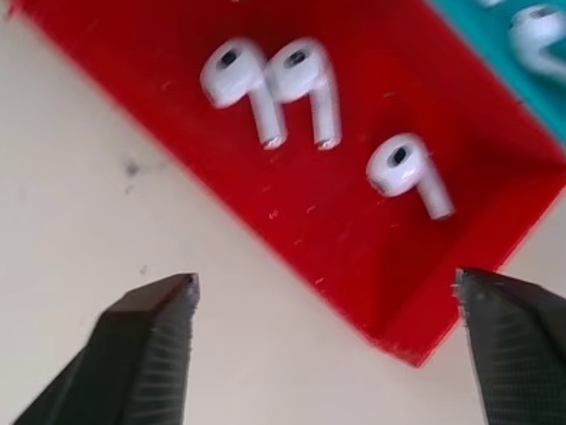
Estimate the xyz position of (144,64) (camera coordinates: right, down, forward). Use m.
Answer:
(-0.044, -0.047, 0.184)

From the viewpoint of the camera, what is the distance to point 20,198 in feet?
0.594

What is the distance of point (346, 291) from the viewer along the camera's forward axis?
194 millimetres

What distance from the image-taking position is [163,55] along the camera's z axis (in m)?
0.186

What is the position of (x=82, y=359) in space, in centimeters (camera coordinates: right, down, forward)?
(-2.5, 1.8, 7.0)

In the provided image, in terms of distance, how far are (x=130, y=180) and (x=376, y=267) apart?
88mm

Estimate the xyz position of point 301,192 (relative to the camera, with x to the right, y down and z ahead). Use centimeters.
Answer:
(0.6, -0.7, 19.4)

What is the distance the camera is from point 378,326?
0.633ft

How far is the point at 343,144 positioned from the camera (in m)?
0.197

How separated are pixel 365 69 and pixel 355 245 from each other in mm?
61

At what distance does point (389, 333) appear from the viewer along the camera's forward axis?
0.190 metres

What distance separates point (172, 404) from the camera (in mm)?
80

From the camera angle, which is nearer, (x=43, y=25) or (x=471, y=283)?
(x=471, y=283)

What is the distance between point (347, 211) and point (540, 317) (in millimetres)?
124

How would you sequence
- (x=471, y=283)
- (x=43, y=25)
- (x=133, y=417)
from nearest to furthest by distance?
(x=133, y=417)
(x=471, y=283)
(x=43, y=25)

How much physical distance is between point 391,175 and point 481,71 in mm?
43

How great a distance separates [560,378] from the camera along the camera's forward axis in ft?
0.215

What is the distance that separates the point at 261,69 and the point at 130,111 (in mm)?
44

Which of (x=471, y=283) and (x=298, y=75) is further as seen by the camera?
(x=298, y=75)

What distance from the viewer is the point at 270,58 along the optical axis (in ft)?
0.633

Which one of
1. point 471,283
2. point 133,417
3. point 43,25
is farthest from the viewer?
point 43,25

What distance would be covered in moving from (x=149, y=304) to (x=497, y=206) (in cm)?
15.1

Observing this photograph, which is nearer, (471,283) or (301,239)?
(471,283)
